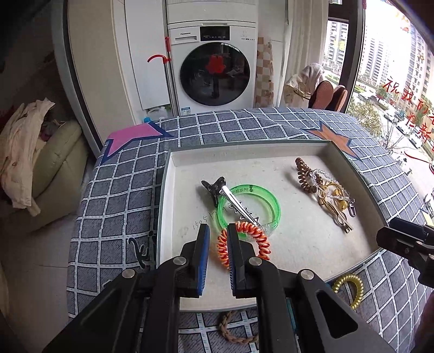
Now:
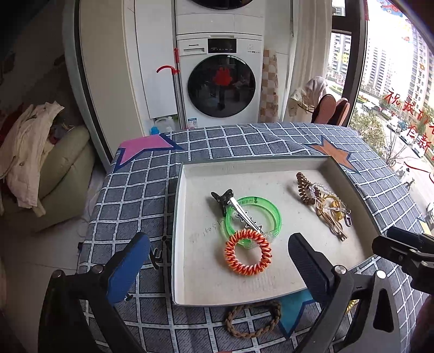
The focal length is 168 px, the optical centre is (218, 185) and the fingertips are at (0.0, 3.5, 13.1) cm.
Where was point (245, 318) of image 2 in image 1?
[242, 321]
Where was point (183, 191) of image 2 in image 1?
[171, 180]
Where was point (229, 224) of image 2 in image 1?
[222, 216]
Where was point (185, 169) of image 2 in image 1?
[173, 157]
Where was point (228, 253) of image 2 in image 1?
[220, 249]
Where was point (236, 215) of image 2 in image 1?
[230, 205]
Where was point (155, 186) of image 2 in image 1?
[143, 177]
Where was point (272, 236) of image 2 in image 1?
[270, 229]
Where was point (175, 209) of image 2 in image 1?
[161, 200]
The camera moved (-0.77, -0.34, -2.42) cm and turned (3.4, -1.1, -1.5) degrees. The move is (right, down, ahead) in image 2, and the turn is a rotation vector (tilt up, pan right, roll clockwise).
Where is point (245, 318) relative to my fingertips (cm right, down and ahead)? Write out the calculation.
In image 1: (242, 321)
Lens distortion: too large to triangulate
Depth by eye: about 13.8 cm
Right of the camera: about 2.9 cm
Down from the camera: about 14.3 cm
Offset = (right, down, depth) - fingertips = (2.9, 14.3, 13.8) - (0.0, 3.5, 13.1) = (2.9, 10.8, 0.7) cm
Between the fingers? no
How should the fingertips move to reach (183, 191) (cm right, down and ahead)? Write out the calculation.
In image 1: (171, 180)
Lens distortion: small
With the camera's turn undone = (171, 180) rotated by (-3.4, 1.1, 1.5) degrees = (174, 189)
Parallax in x = 174 - 183 = -9 px, too small to triangulate
Depth by eye: about 25.6 cm
Right of the camera = (x - centre x) * depth / focal length = (183 - 218) * 25.6 / 168 = -5.3 cm
Down from the camera = (y - centre y) * depth / focal length = (191 - 185) * 25.6 / 168 = 0.9 cm
Offset = (right, down, depth) - fingertips = (-5.3, 0.9, 25.6) - (0.0, 3.5, 13.1) = (-5.3, -2.6, 12.5) cm
Between the fingers? no
